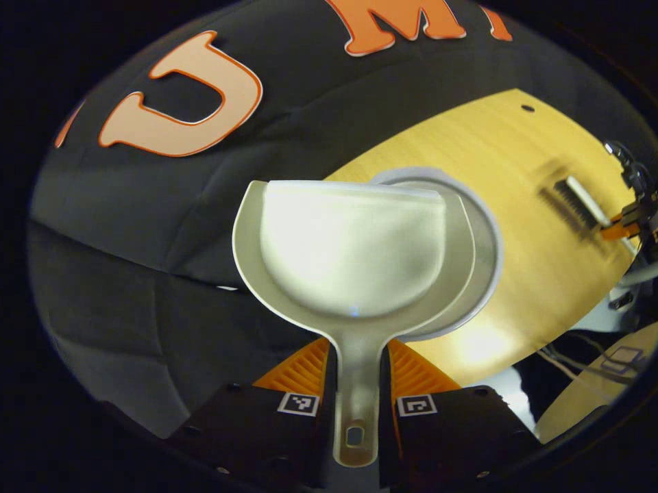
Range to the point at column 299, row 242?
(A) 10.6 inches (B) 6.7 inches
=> B
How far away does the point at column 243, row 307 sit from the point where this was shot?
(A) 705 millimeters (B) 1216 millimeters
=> A
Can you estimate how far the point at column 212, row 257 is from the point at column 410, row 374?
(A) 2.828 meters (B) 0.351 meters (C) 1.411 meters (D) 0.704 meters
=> D
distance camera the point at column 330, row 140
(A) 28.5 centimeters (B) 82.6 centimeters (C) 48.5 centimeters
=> C
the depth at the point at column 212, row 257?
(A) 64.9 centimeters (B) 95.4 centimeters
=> A
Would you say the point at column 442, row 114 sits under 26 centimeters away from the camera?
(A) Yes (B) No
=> B
